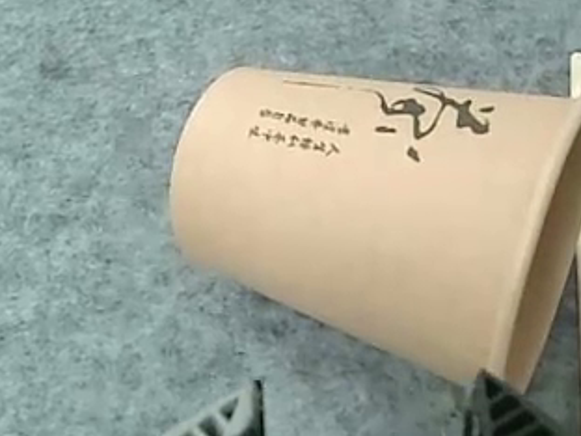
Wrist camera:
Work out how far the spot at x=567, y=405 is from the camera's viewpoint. 20 centimetres
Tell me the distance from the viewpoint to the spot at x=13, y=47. 29 centimetres
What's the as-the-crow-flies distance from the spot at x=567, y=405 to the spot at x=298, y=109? 10 centimetres
